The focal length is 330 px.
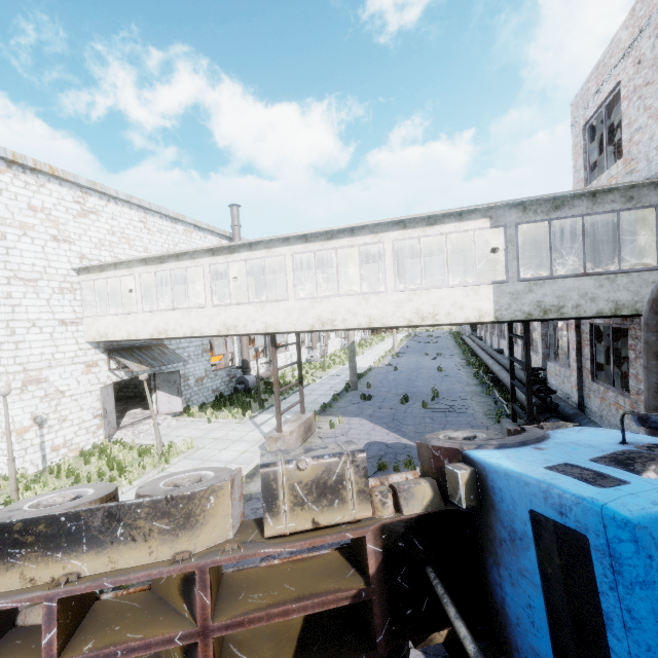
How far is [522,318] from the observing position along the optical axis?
8656mm

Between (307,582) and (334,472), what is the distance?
1379 mm

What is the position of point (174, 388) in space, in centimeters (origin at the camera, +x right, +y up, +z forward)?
(-813, -311, 1728)

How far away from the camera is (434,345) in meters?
45.3

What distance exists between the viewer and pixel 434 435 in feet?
19.0

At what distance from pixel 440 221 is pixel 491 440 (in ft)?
21.5

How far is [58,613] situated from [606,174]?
15.5 m

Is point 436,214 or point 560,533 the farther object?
point 436,214

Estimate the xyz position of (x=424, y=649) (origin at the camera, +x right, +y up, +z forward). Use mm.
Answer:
(1380, -4647, 4773)

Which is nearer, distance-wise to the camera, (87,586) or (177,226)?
(87,586)

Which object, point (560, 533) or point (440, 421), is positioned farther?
point (440, 421)

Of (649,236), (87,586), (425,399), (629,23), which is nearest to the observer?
(87,586)

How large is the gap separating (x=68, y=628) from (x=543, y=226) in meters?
14.6

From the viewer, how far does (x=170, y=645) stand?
3473 millimetres

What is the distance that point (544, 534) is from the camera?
368cm

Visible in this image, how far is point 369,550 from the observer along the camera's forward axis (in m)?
4.00

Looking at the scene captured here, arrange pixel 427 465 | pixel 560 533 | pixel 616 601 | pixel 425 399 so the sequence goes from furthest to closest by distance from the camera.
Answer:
pixel 425 399
pixel 427 465
pixel 560 533
pixel 616 601

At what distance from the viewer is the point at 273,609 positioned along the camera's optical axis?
12.2ft

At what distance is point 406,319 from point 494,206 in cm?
375

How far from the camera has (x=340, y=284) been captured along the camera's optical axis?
51000mm

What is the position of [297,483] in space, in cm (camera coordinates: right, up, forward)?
(-39, -195, 414)

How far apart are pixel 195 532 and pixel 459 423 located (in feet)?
41.3

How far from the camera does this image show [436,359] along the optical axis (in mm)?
32844
